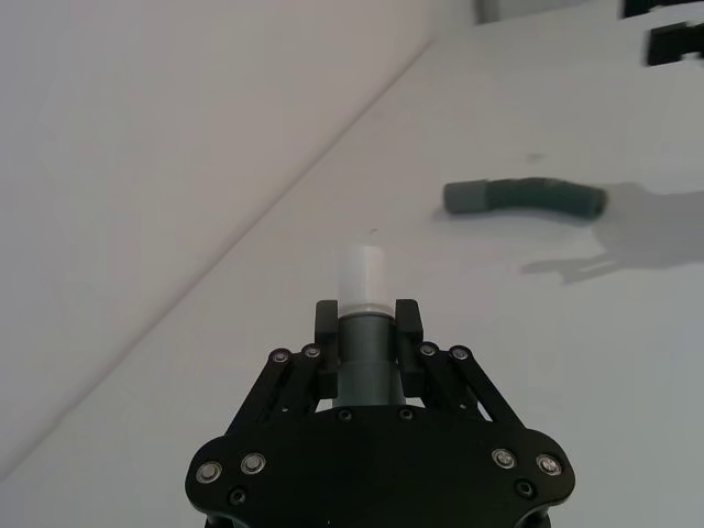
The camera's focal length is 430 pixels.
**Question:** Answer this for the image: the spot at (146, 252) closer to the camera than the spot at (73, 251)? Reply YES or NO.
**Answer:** NO.

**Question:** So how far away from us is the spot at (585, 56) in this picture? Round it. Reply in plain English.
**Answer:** The camera is 52 centimeters from the spot at (585, 56).

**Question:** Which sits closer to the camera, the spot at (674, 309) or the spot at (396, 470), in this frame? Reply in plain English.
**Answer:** The nearer one is the spot at (396, 470).

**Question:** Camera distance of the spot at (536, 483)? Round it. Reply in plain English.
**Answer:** Roughly 9 centimeters from the viewpoint.

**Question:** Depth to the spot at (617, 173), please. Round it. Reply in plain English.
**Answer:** 35 centimeters.

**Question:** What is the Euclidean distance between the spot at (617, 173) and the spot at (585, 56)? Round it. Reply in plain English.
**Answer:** ~26 centimeters

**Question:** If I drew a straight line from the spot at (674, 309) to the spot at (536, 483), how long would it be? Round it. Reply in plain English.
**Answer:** The distance is about 22 centimeters.

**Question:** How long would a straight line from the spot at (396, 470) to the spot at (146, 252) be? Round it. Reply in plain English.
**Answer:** I'd say 37 centimeters.

